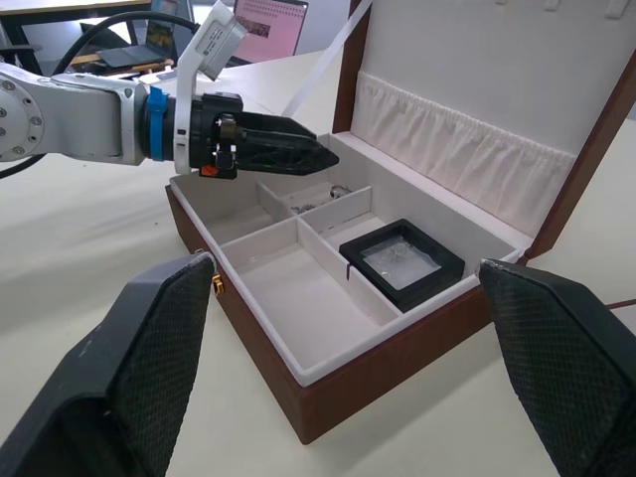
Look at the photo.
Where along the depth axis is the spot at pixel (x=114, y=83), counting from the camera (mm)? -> 267
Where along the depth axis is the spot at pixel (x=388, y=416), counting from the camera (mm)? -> 222
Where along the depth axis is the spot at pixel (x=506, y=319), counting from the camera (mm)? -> 90
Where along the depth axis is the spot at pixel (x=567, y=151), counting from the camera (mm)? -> 237
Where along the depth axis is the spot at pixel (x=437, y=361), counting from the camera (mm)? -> 249
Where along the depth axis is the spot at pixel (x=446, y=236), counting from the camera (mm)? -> 301
